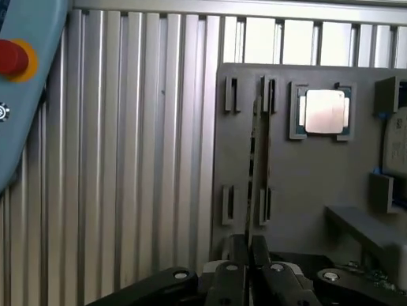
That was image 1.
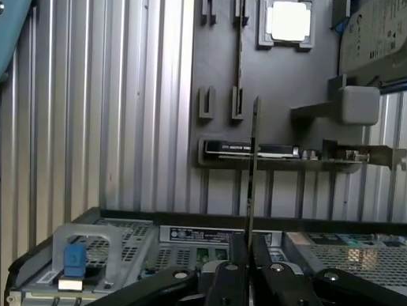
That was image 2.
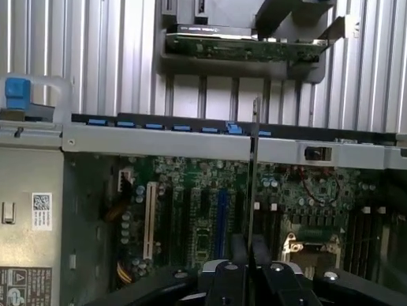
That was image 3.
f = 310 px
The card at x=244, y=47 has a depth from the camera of 310 millimetres.
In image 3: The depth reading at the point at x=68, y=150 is 206 millimetres.
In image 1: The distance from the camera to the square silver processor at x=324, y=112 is 298 millimetres.
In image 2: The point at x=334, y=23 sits 349 millimetres from the camera.
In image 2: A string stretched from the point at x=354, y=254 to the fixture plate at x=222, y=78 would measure 234 millimetres.
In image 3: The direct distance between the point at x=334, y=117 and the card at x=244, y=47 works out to 157 millimetres.
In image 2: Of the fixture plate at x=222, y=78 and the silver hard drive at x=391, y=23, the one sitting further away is the fixture plate.
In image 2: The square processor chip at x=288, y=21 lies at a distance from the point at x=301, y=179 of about 185 millimetres.
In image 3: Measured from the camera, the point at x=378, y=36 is 381 millimetres away.
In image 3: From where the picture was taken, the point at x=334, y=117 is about 383 millimetres away.
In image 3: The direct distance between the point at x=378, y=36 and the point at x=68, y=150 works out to 385 millimetres.
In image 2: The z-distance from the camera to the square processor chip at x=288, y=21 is 343 millimetres.
